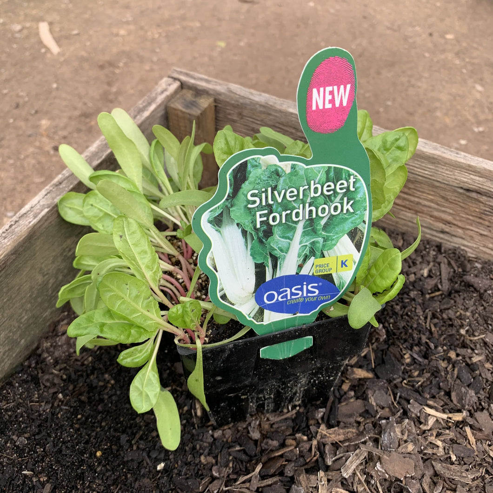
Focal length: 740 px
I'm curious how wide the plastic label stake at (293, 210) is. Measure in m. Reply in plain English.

The width across the plastic label stake at (293, 210) works out to 0.075 m.

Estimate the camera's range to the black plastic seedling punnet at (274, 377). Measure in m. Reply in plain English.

The black plastic seedling punnet at (274, 377) has a depth from the camera of 0.408 m.

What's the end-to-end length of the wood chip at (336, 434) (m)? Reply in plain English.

End to end, the wood chip at (336, 434) spans about 0.024 m.

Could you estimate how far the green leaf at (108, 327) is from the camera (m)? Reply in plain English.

The camera's distance to the green leaf at (108, 327) comes out to 0.370 m.

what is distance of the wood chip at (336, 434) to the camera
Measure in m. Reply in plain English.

The camera's distance to the wood chip at (336, 434) comes out to 0.428 m.

